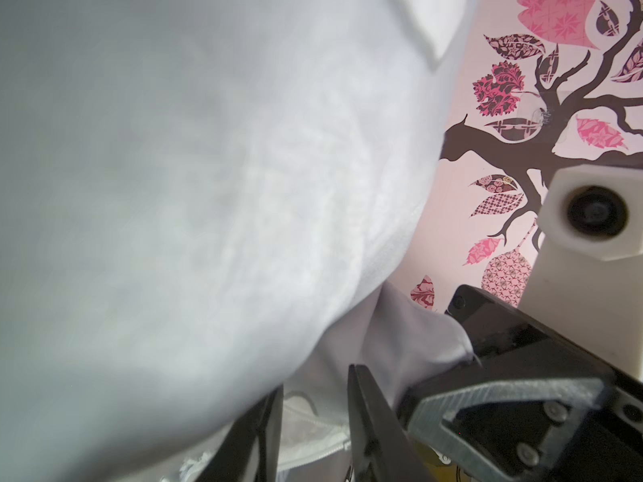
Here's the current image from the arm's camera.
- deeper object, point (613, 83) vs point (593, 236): point (613, 83)
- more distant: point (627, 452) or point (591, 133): point (591, 133)
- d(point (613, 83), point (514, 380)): 0.54 m
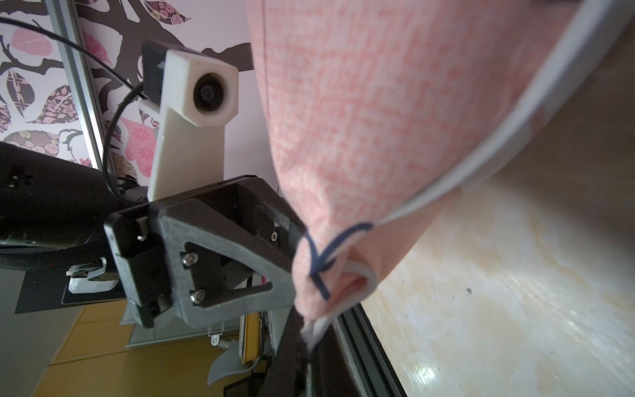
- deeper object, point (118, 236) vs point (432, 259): point (432, 259)
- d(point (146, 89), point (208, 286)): 0.11 m
